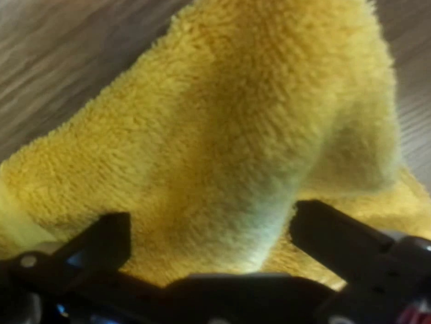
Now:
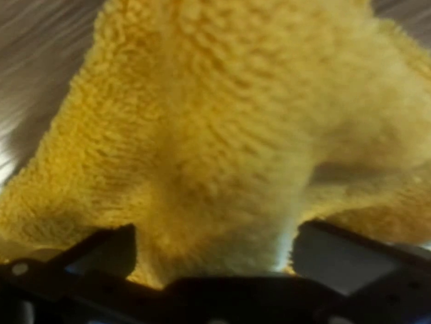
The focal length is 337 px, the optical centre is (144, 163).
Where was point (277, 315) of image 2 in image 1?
on the gripper
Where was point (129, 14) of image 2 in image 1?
moved
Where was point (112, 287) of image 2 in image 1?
on the gripper
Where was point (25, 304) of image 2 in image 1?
on the gripper
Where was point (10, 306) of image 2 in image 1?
on the gripper
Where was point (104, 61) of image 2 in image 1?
moved
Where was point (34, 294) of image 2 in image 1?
on the gripper
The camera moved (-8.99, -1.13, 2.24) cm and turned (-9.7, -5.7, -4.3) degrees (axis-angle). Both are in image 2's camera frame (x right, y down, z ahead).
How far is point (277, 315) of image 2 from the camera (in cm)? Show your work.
In image 1: it moves with the camera, so can't triangulate
Estimated depth: about 7.6 cm
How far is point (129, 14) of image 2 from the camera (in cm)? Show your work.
In image 1: it moved, so can't triangulate
Estimated depth: about 9.2 cm
